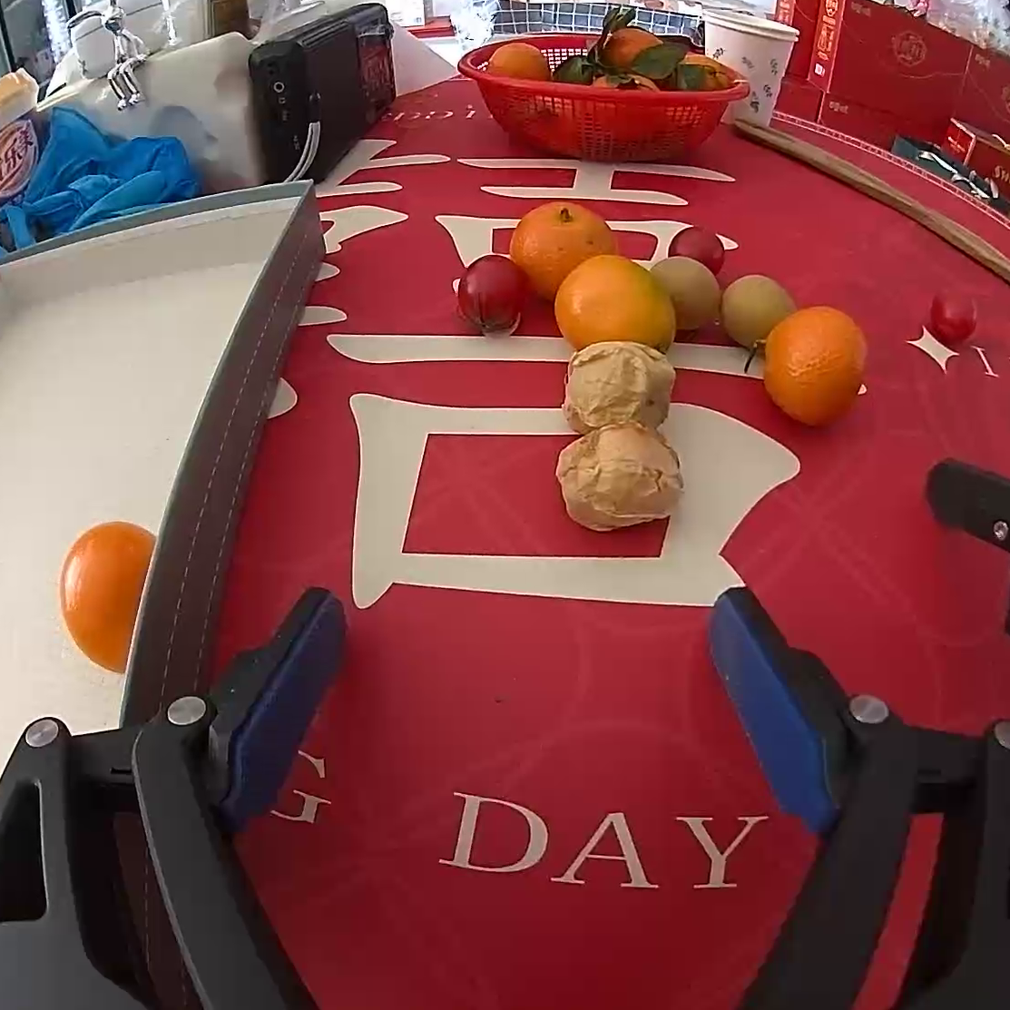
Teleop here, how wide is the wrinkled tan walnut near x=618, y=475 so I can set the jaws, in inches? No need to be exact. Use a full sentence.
The physical width of the wrinkled tan walnut near x=618, y=475 comes out to 1 inch.
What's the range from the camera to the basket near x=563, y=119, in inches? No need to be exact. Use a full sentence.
The basket near x=563, y=119 appears at a camera distance of 10 inches.
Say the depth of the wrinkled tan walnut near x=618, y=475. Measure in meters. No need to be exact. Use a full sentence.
The camera sees the wrinkled tan walnut near x=618, y=475 at a depth of 0.12 meters.
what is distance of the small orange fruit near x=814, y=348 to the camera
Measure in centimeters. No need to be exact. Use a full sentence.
The small orange fruit near x=814, y=348 is at a depth of 14 centimeters.
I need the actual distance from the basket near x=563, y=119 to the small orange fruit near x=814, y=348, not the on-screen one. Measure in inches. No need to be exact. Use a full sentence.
The estimated distance from the small orange fruit near x=814, y=348 to the basket near x=563, y=119 is 7 inches.
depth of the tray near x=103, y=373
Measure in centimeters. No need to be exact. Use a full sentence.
The estimated depth of the tray near x=103, y=373 from the camera is 17 centimeters.
